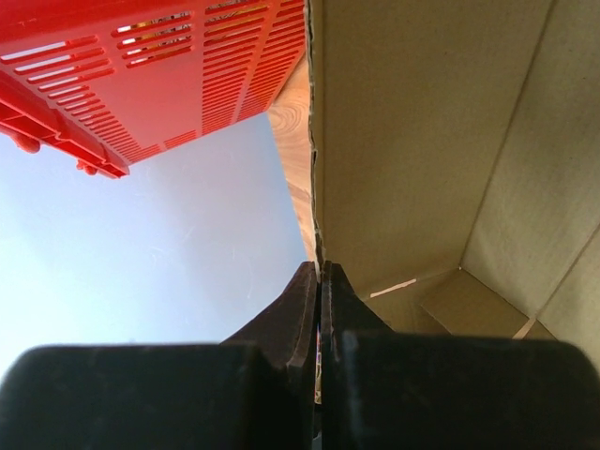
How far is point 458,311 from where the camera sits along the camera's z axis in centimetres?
21.2

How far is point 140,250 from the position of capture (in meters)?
0.686

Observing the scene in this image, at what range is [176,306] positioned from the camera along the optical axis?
723 mm

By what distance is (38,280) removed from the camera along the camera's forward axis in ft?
2.144

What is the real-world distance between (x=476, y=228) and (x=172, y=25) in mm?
196

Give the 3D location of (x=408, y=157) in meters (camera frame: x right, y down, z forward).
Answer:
(0.043, -0.027, 0.157)

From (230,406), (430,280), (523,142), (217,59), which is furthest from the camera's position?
(217,59)

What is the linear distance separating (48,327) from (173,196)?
0.963 ft

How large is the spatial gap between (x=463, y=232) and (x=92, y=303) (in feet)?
2.146

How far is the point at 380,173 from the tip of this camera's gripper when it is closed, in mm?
49

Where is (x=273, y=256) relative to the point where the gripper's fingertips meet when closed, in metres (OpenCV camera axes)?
(-0.050, 0.041, 0.604)

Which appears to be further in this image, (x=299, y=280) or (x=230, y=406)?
(x=299, y=280)

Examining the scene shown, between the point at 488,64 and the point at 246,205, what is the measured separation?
60.2 centimetres

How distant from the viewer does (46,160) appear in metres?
0.623

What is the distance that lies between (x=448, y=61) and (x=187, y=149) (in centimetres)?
59.4

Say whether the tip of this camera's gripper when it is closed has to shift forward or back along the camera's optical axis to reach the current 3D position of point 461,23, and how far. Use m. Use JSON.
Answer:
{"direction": "back", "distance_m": 0.021}

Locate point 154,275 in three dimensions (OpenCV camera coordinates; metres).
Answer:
(-0.249, 0.086, 0.701)

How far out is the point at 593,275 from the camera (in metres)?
0.165

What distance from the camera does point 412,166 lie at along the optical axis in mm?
161

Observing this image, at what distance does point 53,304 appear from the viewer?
666 mm

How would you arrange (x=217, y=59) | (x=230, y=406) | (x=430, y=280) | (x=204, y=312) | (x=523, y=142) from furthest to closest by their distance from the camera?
(x=204, y=312) → (x=217, y=59) → (x=430, y=280) → (x=523, y=142) → (x=230, y=406)

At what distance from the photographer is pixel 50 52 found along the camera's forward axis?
200mm

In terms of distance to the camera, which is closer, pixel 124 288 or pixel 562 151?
pixel 562 151

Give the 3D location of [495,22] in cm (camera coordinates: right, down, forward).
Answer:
(6.6, -6.9, 13.2)

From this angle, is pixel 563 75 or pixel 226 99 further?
pixel 226 99

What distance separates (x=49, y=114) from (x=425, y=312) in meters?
0.259

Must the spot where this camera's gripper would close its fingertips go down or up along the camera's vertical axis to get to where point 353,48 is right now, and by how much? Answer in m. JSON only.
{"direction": "up", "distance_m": 0.070}
